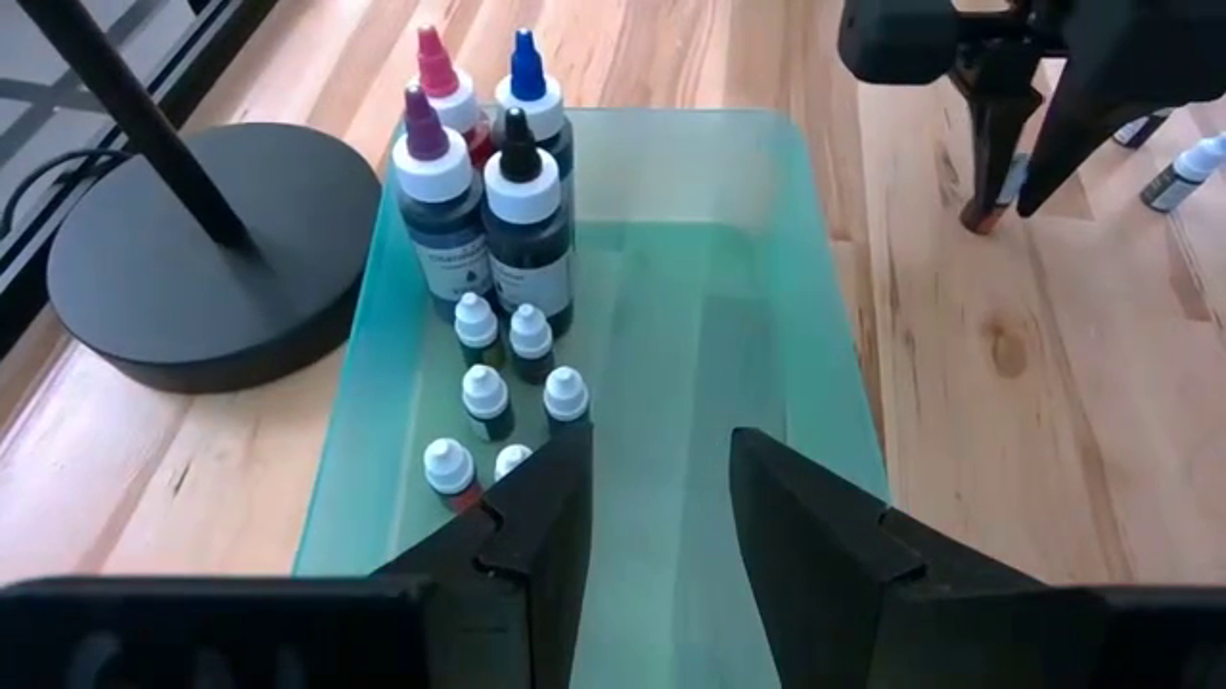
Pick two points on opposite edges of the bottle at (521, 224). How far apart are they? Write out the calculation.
Real size ≈ 3.1 cm
Endpoints: (487, 230), (567, 218)
Size in pixels = √((567 - 487)² + (230 - 218)²) = 81 px
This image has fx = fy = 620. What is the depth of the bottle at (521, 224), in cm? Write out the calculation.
Distance from the camera = focal length × real size / size in pixels = 620 × 3.1 / 81 = 23.7 cm
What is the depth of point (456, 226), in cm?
24.6
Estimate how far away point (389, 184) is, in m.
0.26
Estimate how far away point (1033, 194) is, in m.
0.31
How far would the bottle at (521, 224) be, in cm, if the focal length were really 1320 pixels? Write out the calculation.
Distance from the camera = focal length × real size / size in pixels = 1320 × 3.1 / 81 = 50.5 cm
